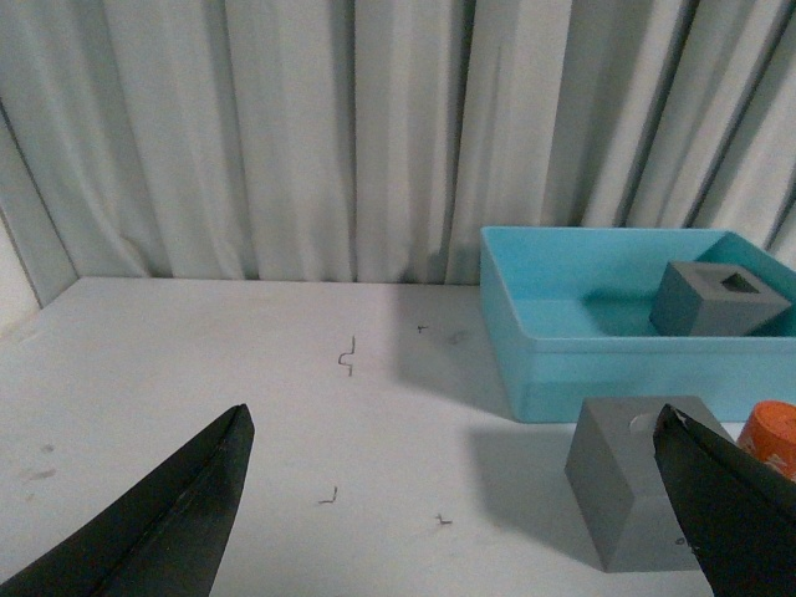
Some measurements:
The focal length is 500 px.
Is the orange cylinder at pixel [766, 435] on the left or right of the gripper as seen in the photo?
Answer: right
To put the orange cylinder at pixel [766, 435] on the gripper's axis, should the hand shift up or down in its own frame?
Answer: down
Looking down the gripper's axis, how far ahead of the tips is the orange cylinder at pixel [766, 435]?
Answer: 17.5 cm
